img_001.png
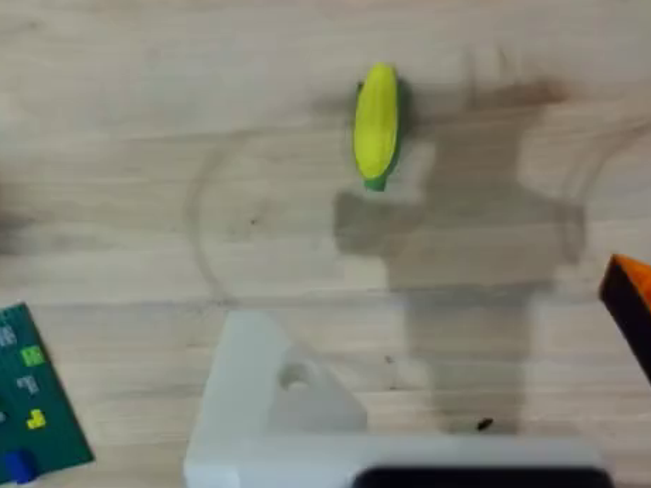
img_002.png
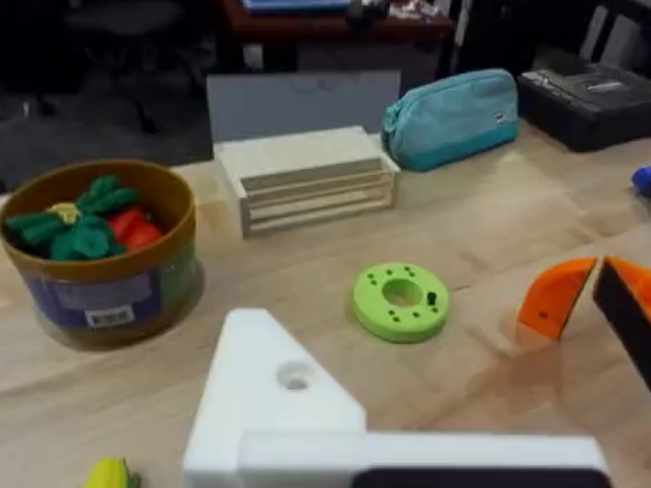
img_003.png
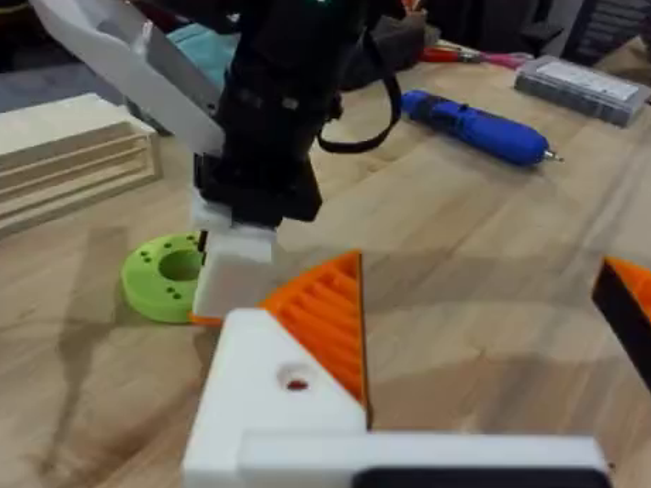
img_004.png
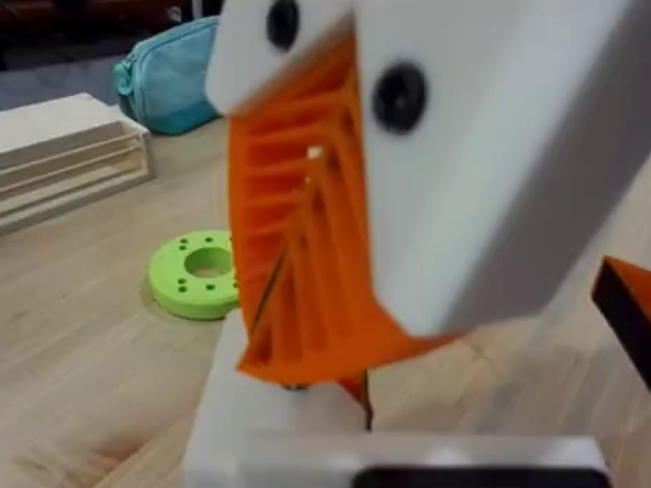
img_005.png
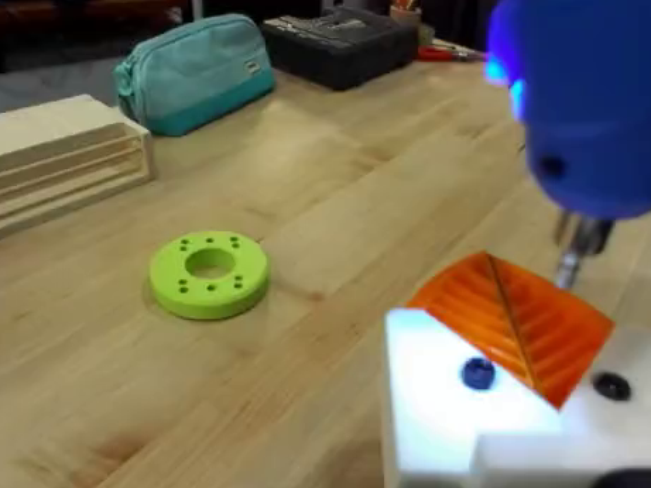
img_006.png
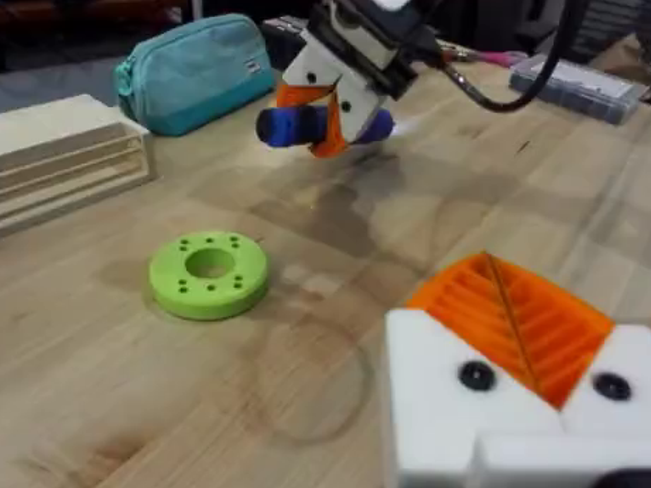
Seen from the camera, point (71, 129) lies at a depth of 489 mm.
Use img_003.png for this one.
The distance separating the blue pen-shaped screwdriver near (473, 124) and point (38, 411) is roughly 530 mm.
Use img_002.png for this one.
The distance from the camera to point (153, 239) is 459 mm.
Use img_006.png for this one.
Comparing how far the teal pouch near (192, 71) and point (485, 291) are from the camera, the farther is the teal pouch near (192, 71).
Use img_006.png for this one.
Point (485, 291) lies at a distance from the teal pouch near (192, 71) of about 544 mm.
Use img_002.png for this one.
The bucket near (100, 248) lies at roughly 385 mm from the camera.
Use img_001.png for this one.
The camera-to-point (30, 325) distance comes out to 480 mm.
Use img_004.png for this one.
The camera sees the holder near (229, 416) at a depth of 106 mm.
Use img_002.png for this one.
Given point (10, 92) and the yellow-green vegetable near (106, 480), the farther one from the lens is point (10, 92).
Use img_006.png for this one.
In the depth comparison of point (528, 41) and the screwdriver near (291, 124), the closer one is the screwdriver near (291, 124).
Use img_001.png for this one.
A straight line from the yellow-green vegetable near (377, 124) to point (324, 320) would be 169 mm long.
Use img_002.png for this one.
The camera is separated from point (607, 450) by 368 mm.
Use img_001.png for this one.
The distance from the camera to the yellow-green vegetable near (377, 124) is 364 mm.
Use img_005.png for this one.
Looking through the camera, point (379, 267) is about 443 mm away.
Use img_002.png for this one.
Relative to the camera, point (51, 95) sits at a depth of 2742 mm.
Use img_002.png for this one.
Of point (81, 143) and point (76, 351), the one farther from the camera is point (81, 143).
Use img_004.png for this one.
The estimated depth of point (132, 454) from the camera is 296 mm.
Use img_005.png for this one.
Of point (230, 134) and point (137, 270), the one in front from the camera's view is point (137, 270).
